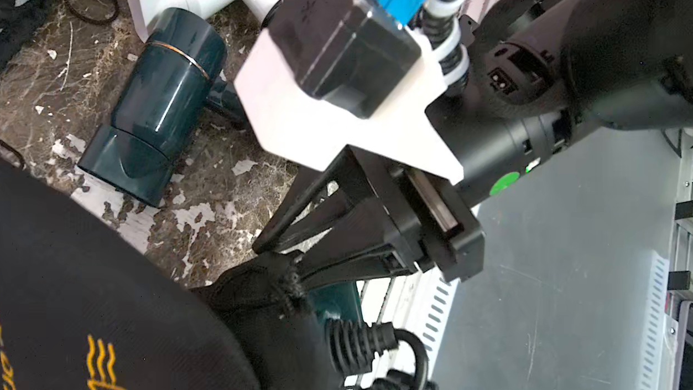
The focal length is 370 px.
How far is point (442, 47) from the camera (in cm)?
12.5
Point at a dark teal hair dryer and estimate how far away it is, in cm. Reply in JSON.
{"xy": [136, 146], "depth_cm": 30.5}
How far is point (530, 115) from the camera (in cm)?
15.4
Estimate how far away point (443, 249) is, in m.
0.160
